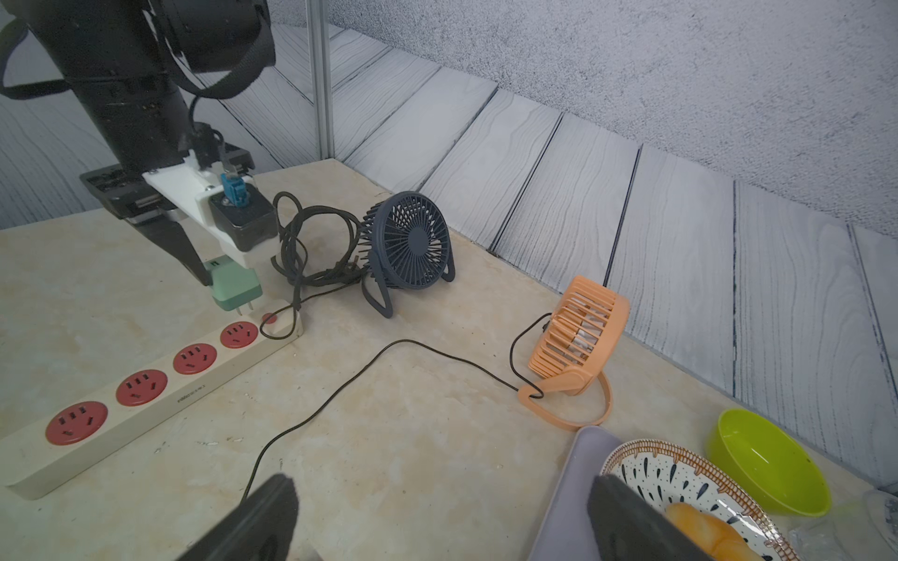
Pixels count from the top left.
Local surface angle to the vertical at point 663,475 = 54 deg
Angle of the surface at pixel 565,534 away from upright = 90 deg
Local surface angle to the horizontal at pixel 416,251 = 56 deg
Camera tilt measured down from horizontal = 39 deg
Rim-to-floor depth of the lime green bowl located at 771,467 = 0.04 m
